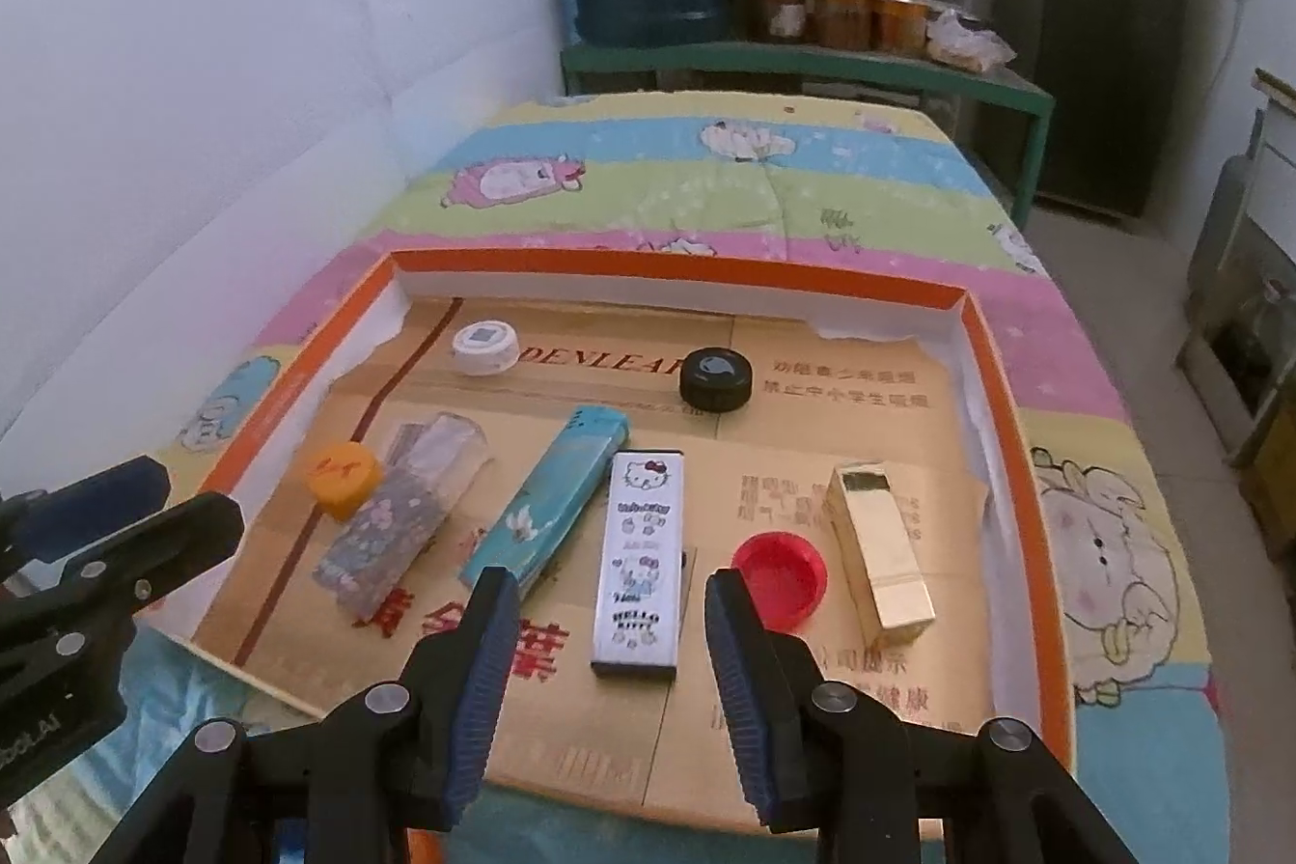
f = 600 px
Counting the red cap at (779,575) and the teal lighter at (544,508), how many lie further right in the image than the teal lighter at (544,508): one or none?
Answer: one
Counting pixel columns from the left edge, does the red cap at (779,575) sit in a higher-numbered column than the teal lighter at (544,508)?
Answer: yes
